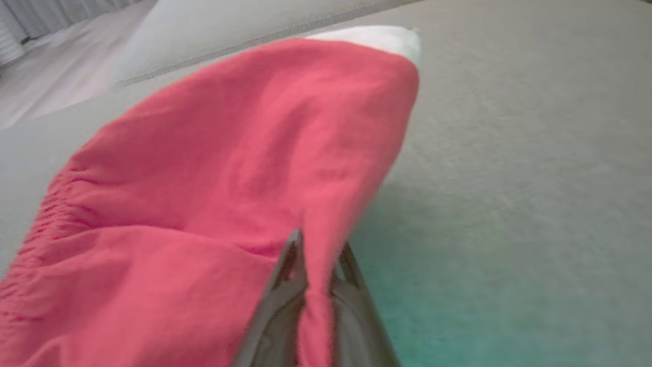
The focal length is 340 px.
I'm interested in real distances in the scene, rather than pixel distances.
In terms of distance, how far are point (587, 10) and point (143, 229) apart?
359 millimetres

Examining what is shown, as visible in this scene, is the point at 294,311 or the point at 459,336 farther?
the point at 459,336

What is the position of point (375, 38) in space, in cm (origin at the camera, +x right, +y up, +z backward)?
(1.7, 4.9, -12.0)

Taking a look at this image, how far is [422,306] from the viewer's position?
4.92 inches

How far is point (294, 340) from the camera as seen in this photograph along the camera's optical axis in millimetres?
68

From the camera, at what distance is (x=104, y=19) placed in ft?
9.64

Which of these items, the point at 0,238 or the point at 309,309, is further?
the point at 0,238

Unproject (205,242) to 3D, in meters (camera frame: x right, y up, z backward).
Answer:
(-0.039, -0.019, -0.108)

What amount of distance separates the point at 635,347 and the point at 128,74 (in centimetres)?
63.9

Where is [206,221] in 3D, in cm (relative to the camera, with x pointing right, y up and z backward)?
(-4.2, -1.4, -11.8)

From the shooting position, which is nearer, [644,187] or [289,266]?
[289,266]

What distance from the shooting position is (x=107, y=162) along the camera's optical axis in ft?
0.38

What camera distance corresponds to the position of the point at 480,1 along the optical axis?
0.34m

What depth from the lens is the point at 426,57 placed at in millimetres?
259

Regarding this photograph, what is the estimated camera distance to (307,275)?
79mm

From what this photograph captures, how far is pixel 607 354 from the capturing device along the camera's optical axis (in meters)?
0.10

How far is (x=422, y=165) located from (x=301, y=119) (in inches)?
3.52

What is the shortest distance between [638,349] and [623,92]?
0.495 feet

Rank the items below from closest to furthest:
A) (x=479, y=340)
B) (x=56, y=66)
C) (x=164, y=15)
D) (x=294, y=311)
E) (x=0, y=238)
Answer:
(x=294, y=311) < (x=479, y=340) < (x=0, y=238) < (x=164, y=15) < (x=56, y=66)

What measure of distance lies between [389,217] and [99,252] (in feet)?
0.37

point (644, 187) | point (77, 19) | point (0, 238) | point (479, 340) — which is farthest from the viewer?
point (77, 19)

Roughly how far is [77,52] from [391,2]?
2608 mm

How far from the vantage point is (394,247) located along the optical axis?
14.4 cm
